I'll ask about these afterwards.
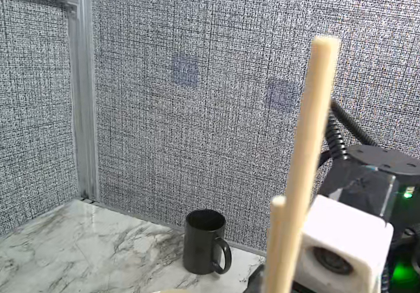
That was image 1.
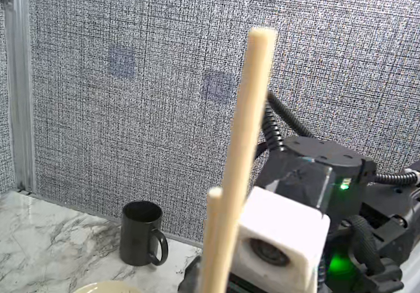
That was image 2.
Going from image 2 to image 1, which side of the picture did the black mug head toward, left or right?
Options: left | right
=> right
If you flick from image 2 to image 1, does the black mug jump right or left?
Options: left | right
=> right
